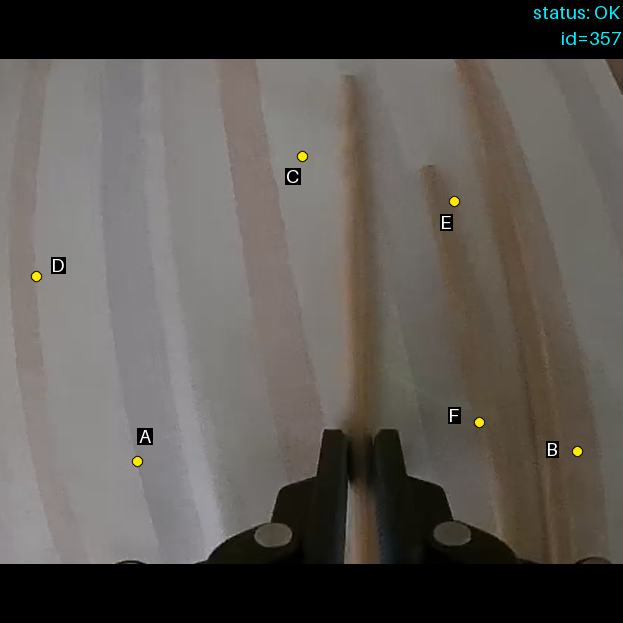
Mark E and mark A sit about 0.128 m from each other.
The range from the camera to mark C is 0.146 m.
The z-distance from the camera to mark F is 0.131 m.
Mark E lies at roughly 0.142 m from the camera.
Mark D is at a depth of 0.142 m.
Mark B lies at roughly 0.128 m from the camera.
